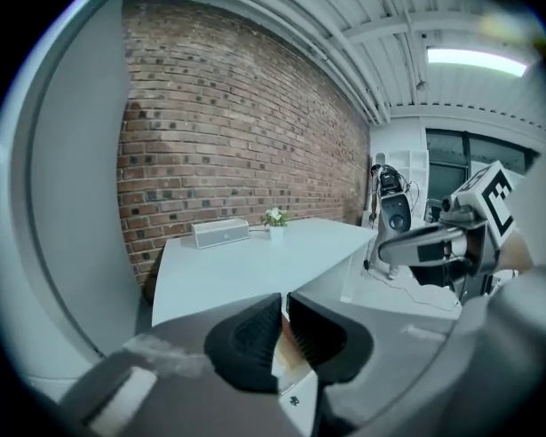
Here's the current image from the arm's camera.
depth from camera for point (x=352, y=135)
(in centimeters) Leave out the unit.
161.4
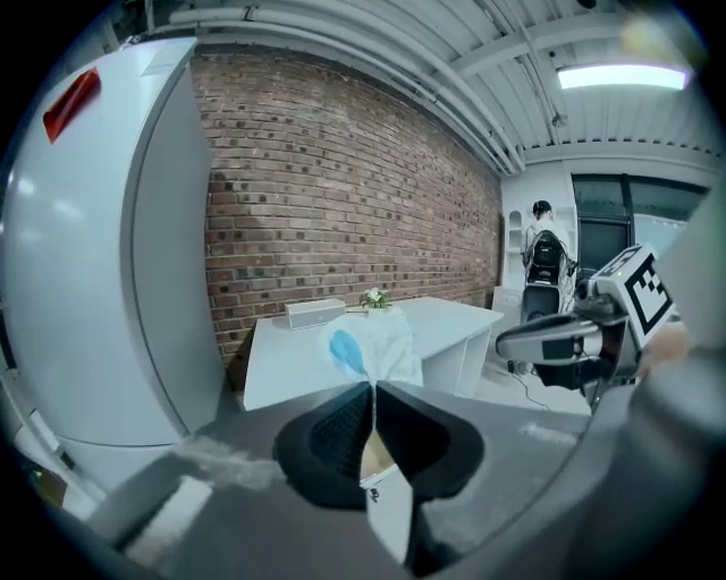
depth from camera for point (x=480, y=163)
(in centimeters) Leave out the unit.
165.5
